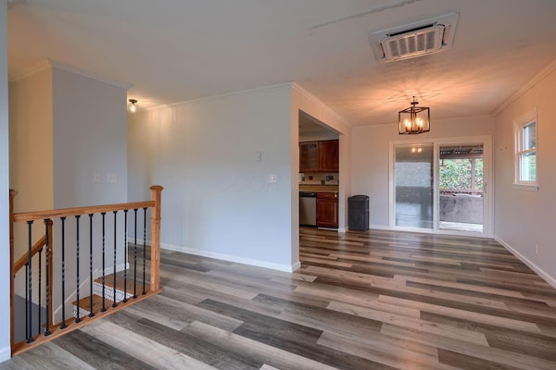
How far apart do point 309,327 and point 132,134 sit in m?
4.66

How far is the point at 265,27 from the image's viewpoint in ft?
7.32

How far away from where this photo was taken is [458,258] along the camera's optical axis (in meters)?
4.22

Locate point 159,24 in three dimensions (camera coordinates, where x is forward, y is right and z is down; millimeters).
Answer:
(2181, -968, -1317)

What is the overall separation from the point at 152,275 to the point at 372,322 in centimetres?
229

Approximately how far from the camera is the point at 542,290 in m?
3.04

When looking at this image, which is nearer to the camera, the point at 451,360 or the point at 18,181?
the point at 451,360

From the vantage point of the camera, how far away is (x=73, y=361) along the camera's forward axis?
185cm

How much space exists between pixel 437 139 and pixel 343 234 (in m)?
2.94

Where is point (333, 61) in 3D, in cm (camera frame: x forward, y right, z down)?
(288, 59, -132)

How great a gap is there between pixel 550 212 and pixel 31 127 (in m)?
6.21

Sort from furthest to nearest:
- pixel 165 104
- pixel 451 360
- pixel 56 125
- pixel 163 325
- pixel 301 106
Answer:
pixel 165 104 → pixel 301 106 → pixel 56 125 → pixel 163 325 → pixel 451 360

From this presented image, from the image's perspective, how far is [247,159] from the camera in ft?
12.8

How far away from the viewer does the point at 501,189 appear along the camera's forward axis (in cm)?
502

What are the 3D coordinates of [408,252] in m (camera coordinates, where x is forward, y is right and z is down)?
(4.50, 2.15, 1.12)

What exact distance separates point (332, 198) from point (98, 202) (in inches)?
187

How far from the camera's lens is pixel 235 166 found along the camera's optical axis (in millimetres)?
3993

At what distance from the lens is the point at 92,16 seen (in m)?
2.07

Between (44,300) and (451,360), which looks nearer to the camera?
(451,360)

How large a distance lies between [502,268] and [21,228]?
6.46 meters

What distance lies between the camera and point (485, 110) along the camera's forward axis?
16.9ft

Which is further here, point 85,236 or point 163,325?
point 85,236

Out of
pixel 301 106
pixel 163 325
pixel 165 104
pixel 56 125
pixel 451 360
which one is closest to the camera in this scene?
pixel 451 360
